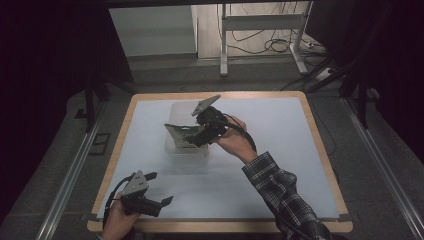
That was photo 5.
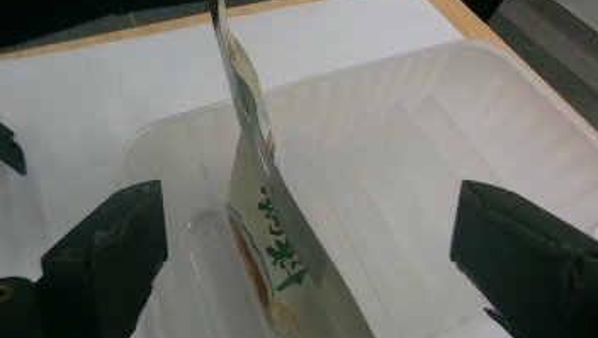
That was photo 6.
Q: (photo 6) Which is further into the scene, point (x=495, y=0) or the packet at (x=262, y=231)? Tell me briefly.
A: Looks like point (x=495, y=0).
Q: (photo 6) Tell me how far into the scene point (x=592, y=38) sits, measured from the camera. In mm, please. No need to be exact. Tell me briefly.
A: Depth: 1406 mm.
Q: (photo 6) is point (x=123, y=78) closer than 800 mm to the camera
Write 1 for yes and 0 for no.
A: 1
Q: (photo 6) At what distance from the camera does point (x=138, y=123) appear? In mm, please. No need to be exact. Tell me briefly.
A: Maybe 291 mm.
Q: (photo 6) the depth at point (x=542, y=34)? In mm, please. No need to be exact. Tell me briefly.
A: That's 1528 mm.
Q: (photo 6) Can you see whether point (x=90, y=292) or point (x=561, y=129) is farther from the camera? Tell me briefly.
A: Farther: point (x=561, y=129)
